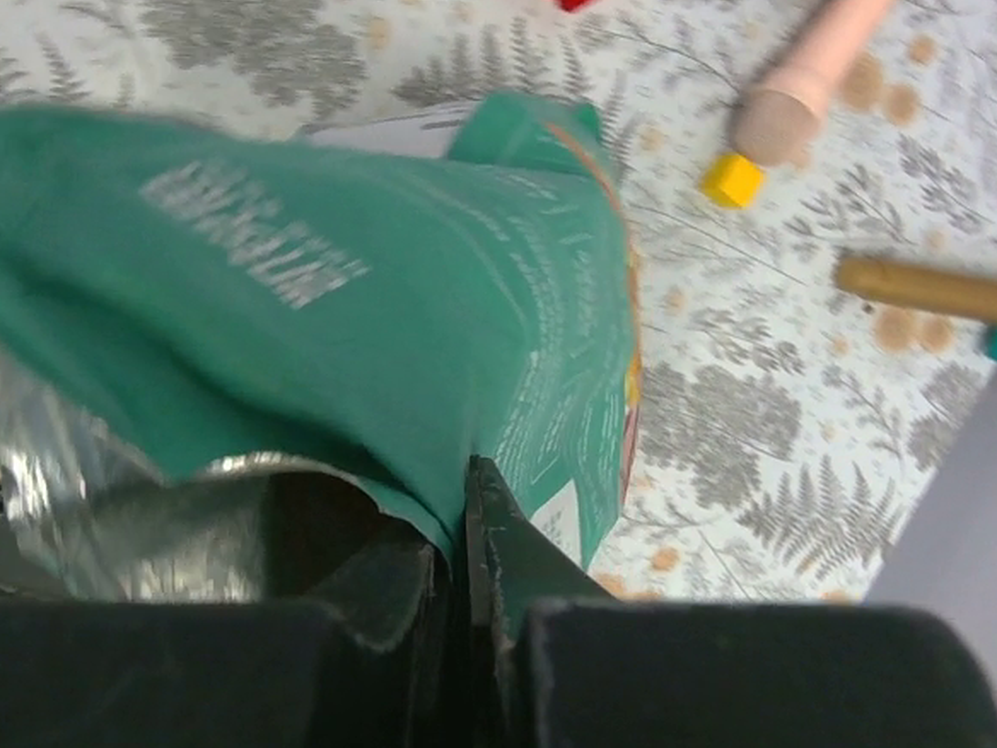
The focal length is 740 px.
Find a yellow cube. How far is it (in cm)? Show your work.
Location: (733, 178)
Edge pixels: (717, 204), (747, 159)
Size in the image = √((747 - 717)² + (204 - 159)²) = 54 px
Physical size ≈ 3.3 cm
Distance from the camera = focal length × physical size / size in the image = 740 × 3.3 / 54 = 45.2 cm
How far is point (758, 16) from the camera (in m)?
0.475
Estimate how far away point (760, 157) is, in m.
0.469
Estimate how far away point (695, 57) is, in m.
0.469
